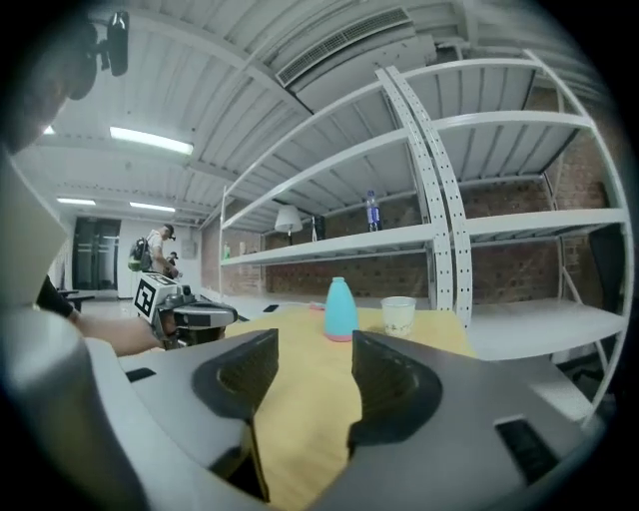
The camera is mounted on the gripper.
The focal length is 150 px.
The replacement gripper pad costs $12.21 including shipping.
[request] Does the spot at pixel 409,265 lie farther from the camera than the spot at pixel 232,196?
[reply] No.
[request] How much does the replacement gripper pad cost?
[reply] The replacement gripper pad costs $12.21.
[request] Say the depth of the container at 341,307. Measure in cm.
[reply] 32.3
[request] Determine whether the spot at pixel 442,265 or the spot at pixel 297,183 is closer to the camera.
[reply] spot at pixel 442,265
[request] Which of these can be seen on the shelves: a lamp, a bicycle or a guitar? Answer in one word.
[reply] Lamp
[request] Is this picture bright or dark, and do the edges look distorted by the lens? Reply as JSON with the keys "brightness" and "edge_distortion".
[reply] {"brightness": "bright", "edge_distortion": true}
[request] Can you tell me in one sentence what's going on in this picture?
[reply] A gripper's two dark jaws point toward a yellow tabletop holding a turquoise bottle-shaped object and a pale cup, in a room with white metal shelves and people off to the left.
